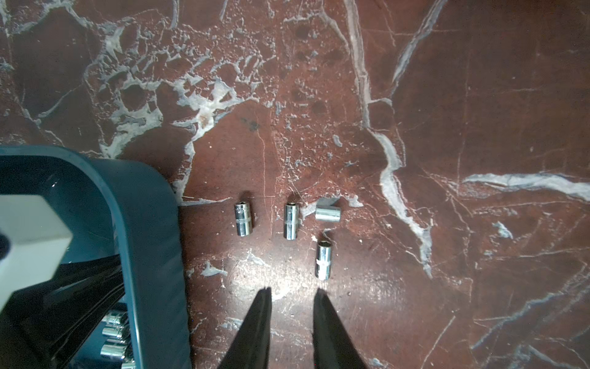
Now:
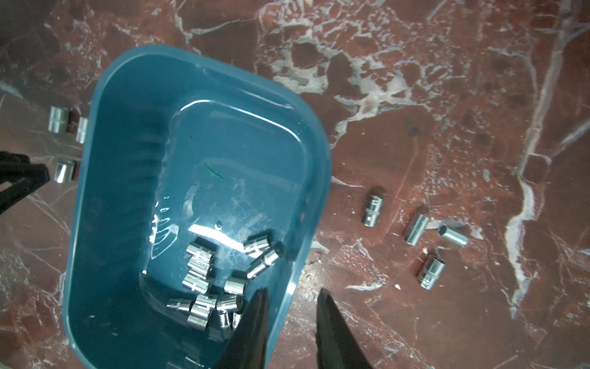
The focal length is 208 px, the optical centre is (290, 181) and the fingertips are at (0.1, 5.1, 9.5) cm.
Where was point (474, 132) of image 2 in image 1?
[307, 103]
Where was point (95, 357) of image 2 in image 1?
out of view
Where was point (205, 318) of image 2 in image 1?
out of view
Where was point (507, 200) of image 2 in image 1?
[369, 157]
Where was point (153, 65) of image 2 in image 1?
out of view
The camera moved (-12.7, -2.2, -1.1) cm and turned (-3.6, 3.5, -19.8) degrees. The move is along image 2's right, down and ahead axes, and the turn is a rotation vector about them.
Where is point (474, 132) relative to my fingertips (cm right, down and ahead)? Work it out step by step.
In image 1: (307, 103)
Lens distortion: small
Corrected for the turn = (307, 103) rotated by (3.6, -3.5, 19.8) degrees = (323, 97)
Shift in x = 323 - 474 = -151 px
Pixels from centre = 323 - 290 = 33 px
Depth = (focal length · move right - pixels from centre · move ahead) / shift = (208 · (-12.7) - 33 · (-1.1)) / (-151) = (-2641.6 - (-36.3)) / (-151) = -2605.3 / (-151) = 17.3 cm
Right of the camera ≈ 15.5 cm
Down from the camera ≈ -3.8 cm
Offset = (right, down, depth) - fingertips = (15.5, -3.8, 17.3) - (0.1, 5.1, 9.5) = (15.4, -8.9, 7.8) cm
Would closing now pinch that exact spot? no
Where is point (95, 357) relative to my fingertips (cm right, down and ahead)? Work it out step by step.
In image 1: out of view, so can't triangulate
Depth ≈ 16.6 cm
Right of the camera ≈ -15.7 cm
Down from the camera ≈ 13.2 cm
Offset = (right, down, depth) - fingertips = (-15.7, 13.2, 16.6) - (0.1, 5.1, 9.5) = (-15.8, 8.1, 7.1) cm
Would closing now pinch that exact spot? no
